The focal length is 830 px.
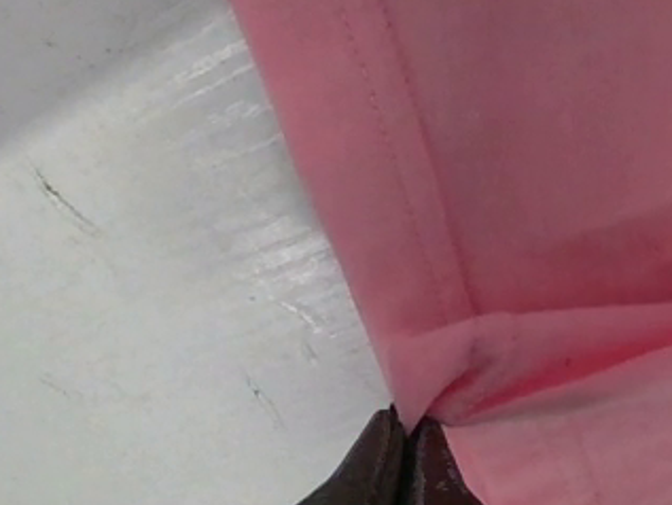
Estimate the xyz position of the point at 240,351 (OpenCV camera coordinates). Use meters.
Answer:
(-0.019, 0.020, 0.172)

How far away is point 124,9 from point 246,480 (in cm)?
10.5

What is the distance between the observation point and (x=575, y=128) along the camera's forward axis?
0.460ft

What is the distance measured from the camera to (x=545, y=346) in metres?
0.158

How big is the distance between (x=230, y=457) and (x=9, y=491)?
0.174ft

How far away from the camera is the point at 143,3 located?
5.48 inches

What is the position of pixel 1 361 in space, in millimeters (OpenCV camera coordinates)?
(-68, 23, 178)

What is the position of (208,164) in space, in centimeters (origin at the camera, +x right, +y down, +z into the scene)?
(-2.2, -1.5, 15.2)

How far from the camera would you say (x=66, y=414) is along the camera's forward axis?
18.4 cm

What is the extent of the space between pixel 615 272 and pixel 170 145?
84 mm

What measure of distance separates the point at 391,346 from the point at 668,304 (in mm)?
55

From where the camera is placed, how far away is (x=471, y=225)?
0.151m

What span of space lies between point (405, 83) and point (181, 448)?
9.7 centimetres

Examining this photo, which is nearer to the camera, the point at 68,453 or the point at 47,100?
the point at 47,100

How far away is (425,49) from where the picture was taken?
0.138 metres

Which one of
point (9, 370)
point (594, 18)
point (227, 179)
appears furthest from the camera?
point (9, 370)

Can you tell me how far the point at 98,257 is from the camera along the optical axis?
0.163 metres

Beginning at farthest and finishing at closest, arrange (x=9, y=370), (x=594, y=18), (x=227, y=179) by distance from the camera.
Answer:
(x=9, y=370) → (x=227, y=179) → (x=594, y=18)

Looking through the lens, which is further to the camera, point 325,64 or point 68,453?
point 68,453

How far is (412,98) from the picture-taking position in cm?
14.2

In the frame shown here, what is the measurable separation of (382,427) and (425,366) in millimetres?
31

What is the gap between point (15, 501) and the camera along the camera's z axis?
7.84 inches
